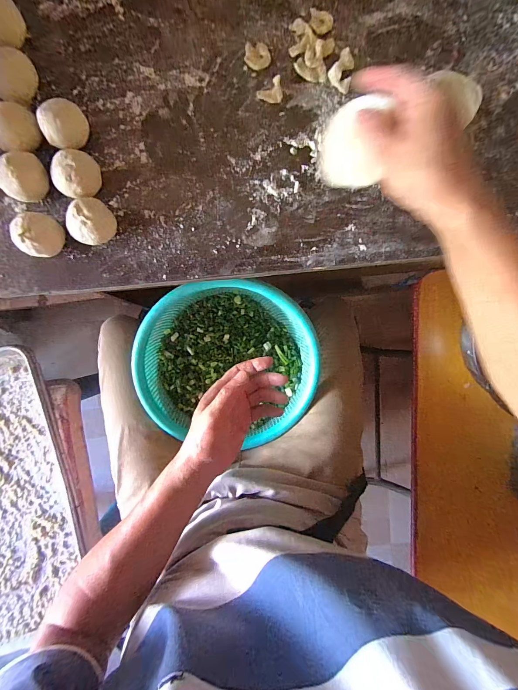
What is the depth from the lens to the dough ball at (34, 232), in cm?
33.1
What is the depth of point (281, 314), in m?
0.463
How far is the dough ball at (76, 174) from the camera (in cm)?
32.7
